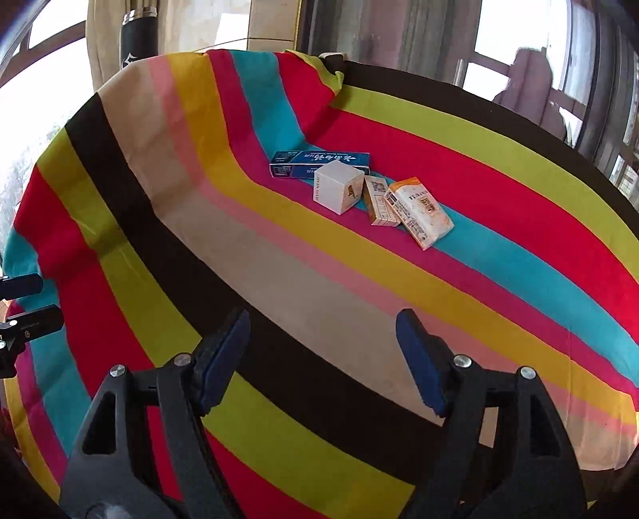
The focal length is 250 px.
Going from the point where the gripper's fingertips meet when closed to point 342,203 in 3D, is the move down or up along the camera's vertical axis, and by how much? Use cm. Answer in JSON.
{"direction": "up", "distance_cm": 9.2}

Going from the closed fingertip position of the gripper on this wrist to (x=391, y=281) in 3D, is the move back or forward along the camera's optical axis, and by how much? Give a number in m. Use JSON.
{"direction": "forward", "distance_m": 0.097}

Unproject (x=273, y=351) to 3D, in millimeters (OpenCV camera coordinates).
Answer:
(-36, 72, 170)

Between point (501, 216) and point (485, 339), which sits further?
point (501, 216)

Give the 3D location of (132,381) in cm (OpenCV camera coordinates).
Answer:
(-6.8, 4.6, 5.9)

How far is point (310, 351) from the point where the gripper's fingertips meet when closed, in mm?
58

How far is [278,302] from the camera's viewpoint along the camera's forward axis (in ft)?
0.671

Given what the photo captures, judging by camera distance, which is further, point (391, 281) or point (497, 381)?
point (391, 281)

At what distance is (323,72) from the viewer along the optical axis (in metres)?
0.273

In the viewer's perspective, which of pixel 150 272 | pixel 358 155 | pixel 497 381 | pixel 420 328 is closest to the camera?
pixel 497 381

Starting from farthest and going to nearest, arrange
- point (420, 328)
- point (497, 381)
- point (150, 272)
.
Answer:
point (150, 272) > point (420, 328) > point (497, 381)

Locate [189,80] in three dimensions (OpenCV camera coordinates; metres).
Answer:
(-0.142, -0.187, 0.185)

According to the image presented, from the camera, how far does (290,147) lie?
0.328 meters

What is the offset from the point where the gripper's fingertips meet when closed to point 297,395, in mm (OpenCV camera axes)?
(-18, 60, 18)

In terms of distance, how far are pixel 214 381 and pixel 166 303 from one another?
0.153m

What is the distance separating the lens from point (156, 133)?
192mm

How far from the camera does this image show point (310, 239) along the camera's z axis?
256 millimetres

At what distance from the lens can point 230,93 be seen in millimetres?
232

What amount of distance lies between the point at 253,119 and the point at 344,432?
346 millimetres

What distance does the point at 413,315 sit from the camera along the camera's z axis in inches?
4.05

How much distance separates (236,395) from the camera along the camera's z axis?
14.1 centimetres

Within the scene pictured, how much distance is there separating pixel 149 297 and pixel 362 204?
0.255 metres

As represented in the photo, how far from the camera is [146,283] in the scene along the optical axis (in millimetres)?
195

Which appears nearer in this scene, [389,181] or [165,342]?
[165,342]

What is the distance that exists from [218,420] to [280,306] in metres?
0.107

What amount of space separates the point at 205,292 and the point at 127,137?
180 millimetres

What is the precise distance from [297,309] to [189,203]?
0.612ft
